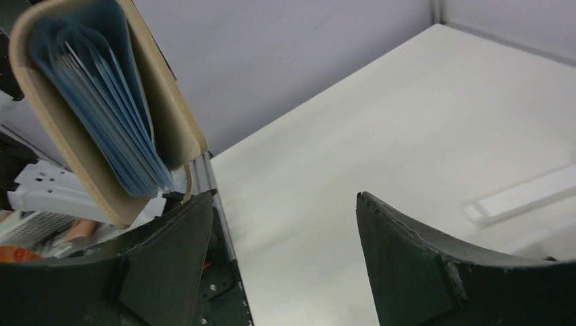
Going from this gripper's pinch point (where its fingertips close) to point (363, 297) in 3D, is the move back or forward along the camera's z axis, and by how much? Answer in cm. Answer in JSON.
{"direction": "forward", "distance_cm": 26.5}

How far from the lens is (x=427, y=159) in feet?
1.688

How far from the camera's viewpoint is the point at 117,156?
0.328 feet

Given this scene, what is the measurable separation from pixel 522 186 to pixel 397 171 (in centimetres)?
17.7

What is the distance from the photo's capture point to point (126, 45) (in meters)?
0.094

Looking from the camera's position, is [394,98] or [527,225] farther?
[394,98]

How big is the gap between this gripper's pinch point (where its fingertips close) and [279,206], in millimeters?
438

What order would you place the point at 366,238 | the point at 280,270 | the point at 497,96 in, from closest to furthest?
the point at 366,238 → the point at 280,270 → the point at 497,96

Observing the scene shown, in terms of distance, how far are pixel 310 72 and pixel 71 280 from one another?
2.541 ft

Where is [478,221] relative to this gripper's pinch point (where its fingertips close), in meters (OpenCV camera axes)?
(0.266, 0.062, 0.252)

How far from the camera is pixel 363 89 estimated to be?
70.9 cm

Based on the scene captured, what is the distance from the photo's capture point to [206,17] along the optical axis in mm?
615

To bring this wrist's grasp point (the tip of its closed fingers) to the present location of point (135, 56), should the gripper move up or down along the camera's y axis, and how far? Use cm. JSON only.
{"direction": "up", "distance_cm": 5.3}

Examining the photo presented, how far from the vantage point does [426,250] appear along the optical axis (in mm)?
76

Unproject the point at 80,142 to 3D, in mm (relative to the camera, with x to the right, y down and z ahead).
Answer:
(-67, -7, 95)

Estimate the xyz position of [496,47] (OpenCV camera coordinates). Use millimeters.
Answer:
(450, -250, 625)

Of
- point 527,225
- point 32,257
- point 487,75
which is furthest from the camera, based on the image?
point 32,257

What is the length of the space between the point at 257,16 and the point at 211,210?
61.2 centimetres

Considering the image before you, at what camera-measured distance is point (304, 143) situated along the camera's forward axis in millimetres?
670

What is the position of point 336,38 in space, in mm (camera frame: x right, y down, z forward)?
(127, -318, 741)

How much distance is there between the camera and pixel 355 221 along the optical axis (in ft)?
1.626

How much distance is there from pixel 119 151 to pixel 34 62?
0.034 meters

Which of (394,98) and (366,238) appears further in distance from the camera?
(394,98)

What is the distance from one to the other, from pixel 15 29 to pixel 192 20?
0.602m

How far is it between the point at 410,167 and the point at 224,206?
1.270ft

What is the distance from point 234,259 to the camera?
0.543 meters

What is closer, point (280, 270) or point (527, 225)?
point (527, 225)
